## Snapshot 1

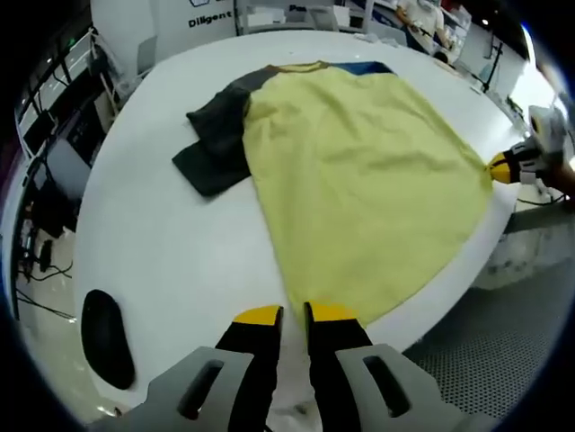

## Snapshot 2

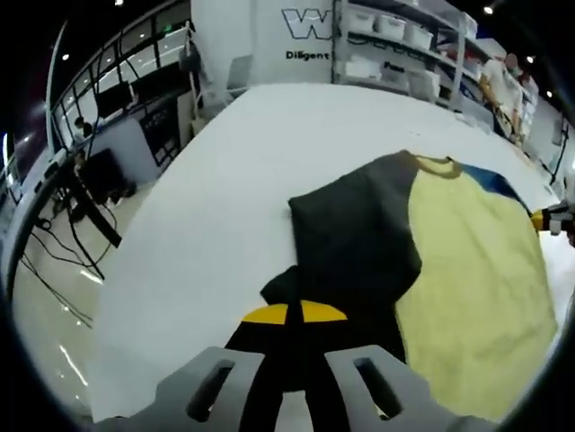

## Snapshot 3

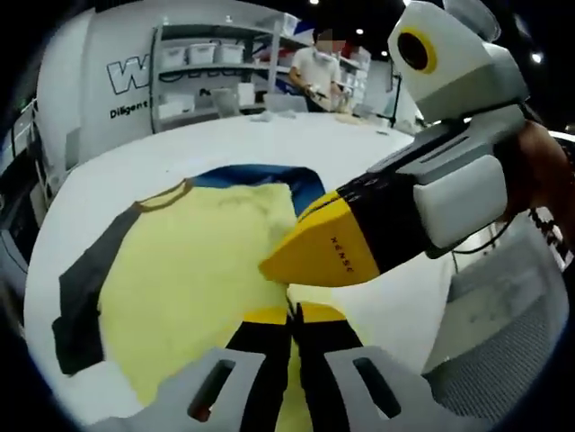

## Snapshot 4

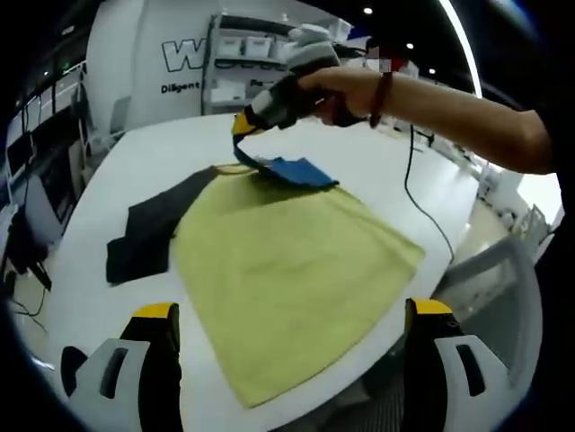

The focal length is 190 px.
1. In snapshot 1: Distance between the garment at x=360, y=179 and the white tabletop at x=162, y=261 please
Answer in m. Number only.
0.197
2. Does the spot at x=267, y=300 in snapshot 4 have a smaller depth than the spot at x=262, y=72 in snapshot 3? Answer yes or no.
yes
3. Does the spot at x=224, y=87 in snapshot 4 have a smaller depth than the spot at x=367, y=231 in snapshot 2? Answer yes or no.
no
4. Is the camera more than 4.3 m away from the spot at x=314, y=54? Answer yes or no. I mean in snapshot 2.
no
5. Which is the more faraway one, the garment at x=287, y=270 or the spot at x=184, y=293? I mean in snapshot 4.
garment at x=287, y=270
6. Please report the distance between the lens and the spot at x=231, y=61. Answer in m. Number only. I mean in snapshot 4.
1.889
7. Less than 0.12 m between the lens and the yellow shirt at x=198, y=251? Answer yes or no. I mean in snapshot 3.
no
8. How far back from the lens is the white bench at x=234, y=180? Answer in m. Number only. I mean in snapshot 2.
0.226
